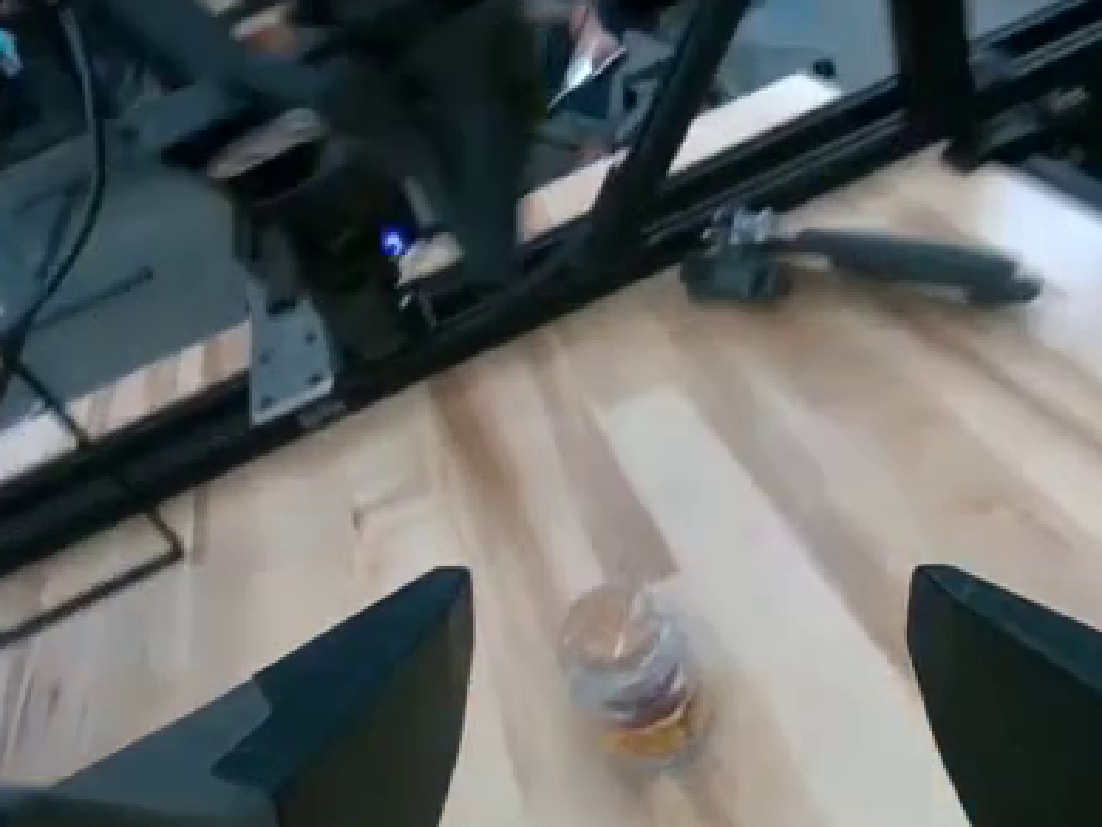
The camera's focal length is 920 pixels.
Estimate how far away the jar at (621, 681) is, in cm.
29.4
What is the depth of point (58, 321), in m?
3.149
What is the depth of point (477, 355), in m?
0.542
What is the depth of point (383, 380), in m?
0.533
